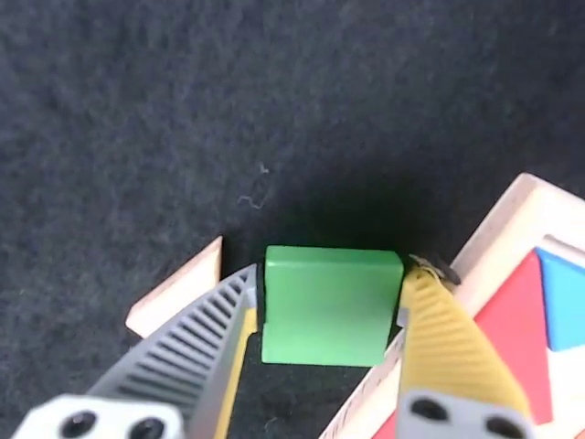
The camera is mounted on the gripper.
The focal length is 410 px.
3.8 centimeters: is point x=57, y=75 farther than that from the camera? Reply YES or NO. YES
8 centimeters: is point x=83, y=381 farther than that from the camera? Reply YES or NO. YES
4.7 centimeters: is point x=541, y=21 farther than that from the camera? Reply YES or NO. YES
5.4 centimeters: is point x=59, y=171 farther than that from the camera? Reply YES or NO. YES
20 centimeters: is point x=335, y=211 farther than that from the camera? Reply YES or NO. NO
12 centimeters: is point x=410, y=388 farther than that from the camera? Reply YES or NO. NO
